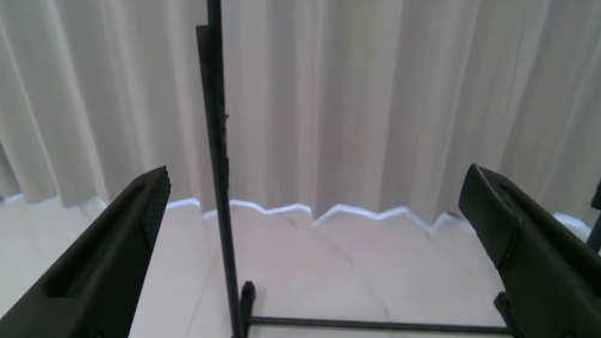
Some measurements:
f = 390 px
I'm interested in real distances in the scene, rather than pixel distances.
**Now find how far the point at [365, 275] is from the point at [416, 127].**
Approx. 52 cm

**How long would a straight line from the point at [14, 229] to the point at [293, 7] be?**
Approx. 122 cm

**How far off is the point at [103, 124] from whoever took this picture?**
Approx. 133 cm

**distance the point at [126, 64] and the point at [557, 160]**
Approx. 145 cm

